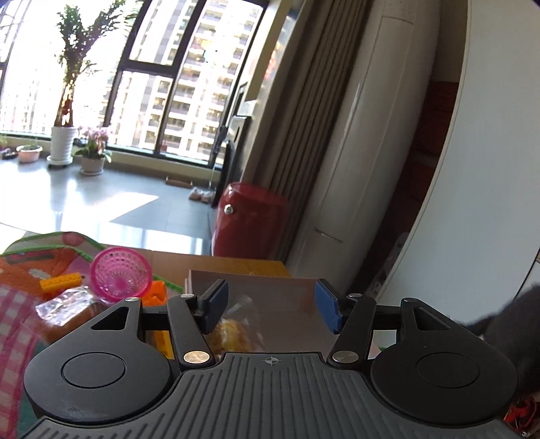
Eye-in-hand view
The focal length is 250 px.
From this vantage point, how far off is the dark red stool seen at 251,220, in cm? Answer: approx. 83.2 centimetres
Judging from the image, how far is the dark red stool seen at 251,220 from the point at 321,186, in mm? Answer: approx. 367 millimetres
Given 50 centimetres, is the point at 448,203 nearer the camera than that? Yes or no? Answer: no
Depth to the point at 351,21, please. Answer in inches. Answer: approx. 33.6 inches
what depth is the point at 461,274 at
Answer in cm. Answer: approx. 57.1 centimetres
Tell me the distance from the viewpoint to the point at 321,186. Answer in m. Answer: approx. 1.035 metres
